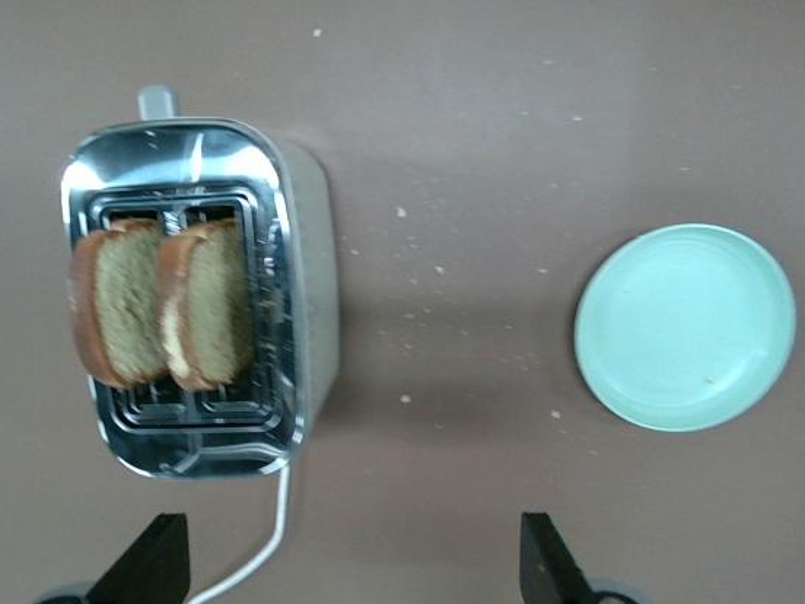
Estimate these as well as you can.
1. How far from the tips of my gripper is the bread slice at (201, 261)?
Options: 229 mm | 462 mm | 935 mm | 1891 mm
229 mm
